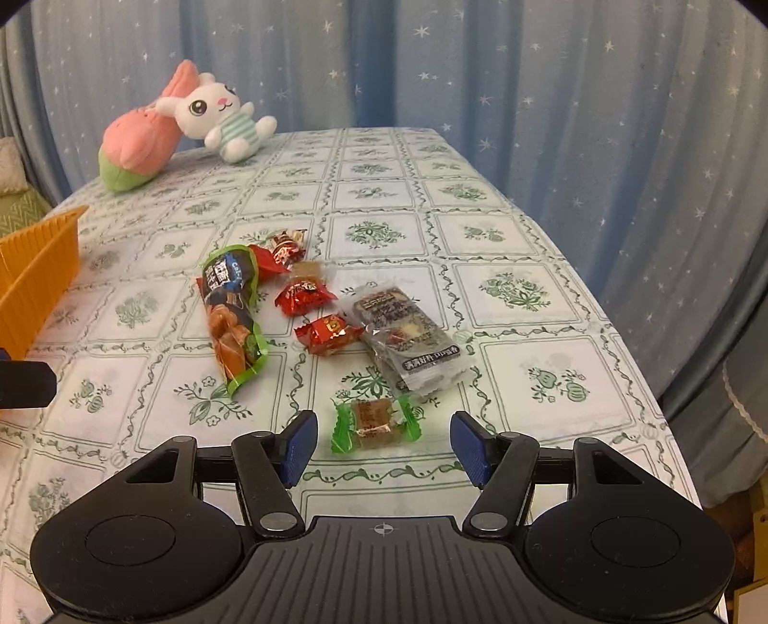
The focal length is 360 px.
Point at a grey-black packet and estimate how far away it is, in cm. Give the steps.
Pixel: (408, 336)
Edge pixels: (374, 357), (431, 319)
Apparent size = √((431 − 374)² + (357 − 319)²) = 69 px
Actual size ≈ 3.9 cm
Distance from the camera = focal length × actual size / apparent size = 360 × 3.9 / 69 = 20.3 cm
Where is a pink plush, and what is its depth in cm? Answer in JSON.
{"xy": [139, 139], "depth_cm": 38.1}
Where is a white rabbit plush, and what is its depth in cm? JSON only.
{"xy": [221, 115], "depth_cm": 44.2}
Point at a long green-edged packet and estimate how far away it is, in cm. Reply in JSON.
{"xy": [233, 312], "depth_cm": 19.6}
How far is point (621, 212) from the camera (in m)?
0.679
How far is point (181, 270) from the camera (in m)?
0.283
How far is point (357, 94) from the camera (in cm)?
62.7
